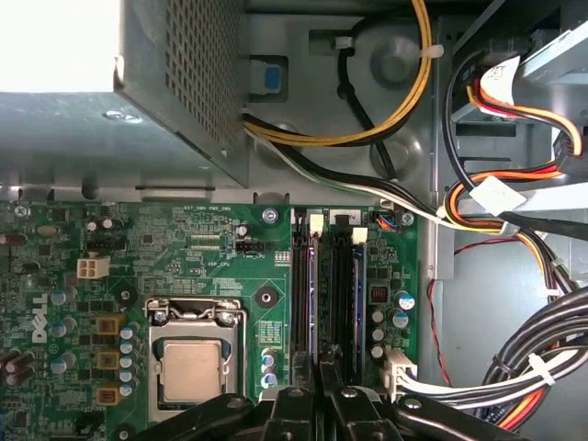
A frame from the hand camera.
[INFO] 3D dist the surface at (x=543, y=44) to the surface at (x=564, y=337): 11 centimeters
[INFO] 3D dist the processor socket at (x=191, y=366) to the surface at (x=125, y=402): 4 centimeters
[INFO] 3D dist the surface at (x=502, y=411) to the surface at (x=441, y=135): 14 centimeters
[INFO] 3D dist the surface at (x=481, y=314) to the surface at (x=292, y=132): 15 centimeters
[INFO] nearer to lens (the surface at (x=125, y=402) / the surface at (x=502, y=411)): the surface at (x=502, y=411)
